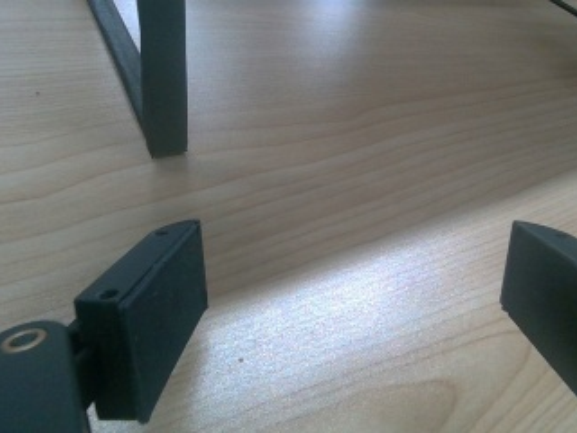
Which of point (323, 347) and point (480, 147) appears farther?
point (480, 147)

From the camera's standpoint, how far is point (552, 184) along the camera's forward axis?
18.9cm

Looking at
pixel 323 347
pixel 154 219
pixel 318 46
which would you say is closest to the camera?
pixel 323 347

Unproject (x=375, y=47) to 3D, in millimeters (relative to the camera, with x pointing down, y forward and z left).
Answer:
(-110, 250, -57)

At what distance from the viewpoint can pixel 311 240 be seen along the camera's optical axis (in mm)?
143

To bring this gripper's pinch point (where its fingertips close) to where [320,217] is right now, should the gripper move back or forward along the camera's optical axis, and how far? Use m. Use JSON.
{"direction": "forward", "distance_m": 0.038}

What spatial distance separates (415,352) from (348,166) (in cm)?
8.4

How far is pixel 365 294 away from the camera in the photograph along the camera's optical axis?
13.2 centimetres

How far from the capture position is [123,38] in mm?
201

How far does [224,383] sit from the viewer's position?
10.8 cm

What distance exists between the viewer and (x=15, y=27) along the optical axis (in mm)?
194

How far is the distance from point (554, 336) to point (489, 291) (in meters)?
0.069

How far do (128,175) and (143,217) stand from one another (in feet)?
0.067

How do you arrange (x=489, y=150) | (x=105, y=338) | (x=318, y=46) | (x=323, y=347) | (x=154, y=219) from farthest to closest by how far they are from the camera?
1. (x=318, y=46)
2. (x=489, y=150)
3. (x=154, y=219)
4. (x=323, y=347)
5. (x=105, y=338)

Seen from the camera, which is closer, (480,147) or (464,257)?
(464,257)

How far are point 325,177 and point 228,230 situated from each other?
49 mm

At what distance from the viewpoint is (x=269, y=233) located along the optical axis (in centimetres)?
14.2

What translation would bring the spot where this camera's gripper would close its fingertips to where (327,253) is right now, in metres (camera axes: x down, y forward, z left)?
(0.006, 0.028, 0.005)

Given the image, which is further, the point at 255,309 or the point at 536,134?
the point at 536,134

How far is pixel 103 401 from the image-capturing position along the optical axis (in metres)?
0.067

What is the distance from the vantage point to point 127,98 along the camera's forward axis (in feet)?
0.576

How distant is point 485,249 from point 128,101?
0.536 feet

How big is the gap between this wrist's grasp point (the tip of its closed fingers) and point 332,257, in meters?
0.028

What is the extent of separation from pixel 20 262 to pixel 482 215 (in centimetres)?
17.0

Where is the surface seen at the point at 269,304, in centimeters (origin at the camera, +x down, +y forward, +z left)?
(2.8, 12.4, 0.6)

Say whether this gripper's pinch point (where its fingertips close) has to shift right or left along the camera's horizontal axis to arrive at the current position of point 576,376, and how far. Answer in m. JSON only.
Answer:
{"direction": "right", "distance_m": 0.035}

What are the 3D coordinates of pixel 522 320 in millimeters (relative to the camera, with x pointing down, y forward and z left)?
(24, 85, -54)
